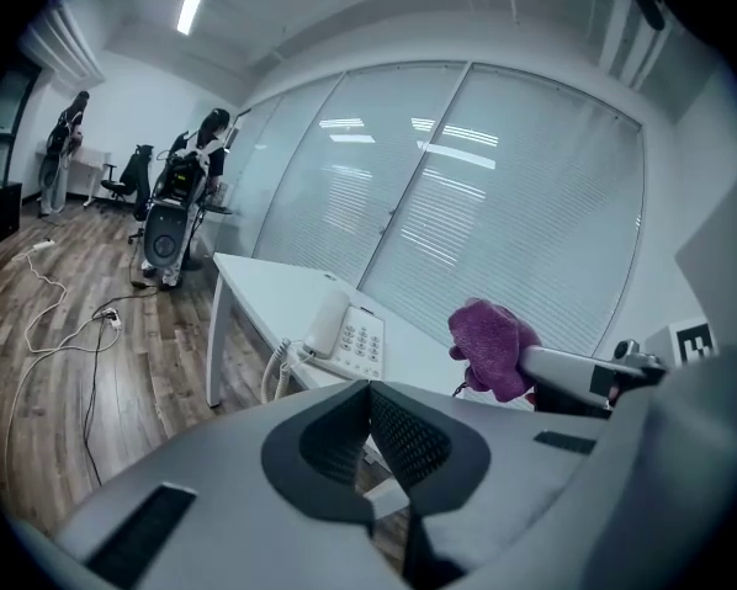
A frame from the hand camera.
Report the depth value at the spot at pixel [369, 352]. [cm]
36.6 centimeters, roughly.
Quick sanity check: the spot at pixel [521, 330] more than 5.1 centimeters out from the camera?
Yep.
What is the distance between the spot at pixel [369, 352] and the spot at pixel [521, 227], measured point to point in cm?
Around 78.9 centimeters.
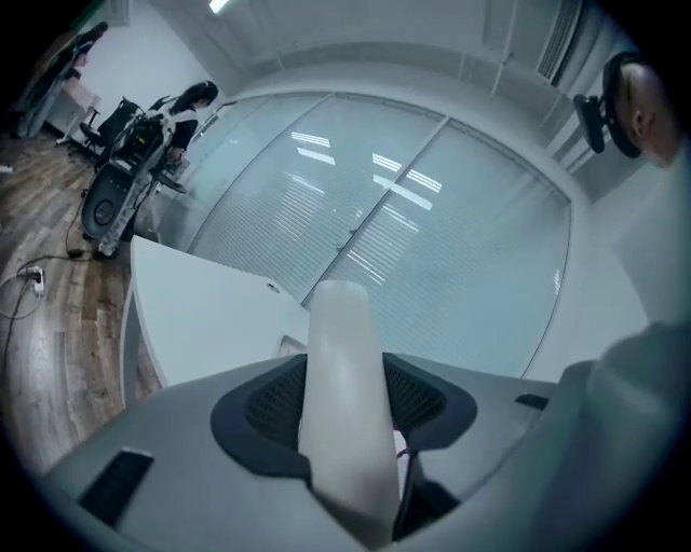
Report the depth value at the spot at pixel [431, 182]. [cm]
75.2 centimeters, roughly.
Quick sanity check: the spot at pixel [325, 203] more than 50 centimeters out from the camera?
Yep.
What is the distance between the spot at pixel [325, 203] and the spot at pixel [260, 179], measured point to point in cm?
Around 59.0 centimeters.
